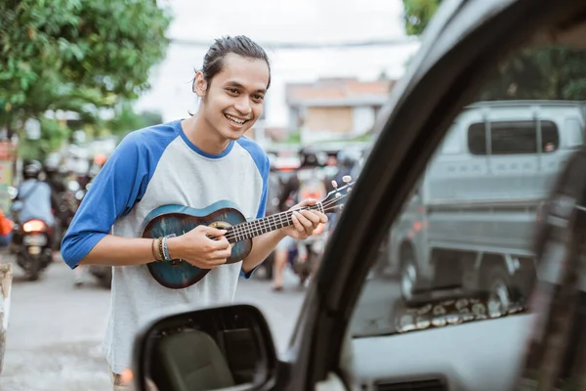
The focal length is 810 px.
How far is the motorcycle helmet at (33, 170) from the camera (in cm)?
1210.2
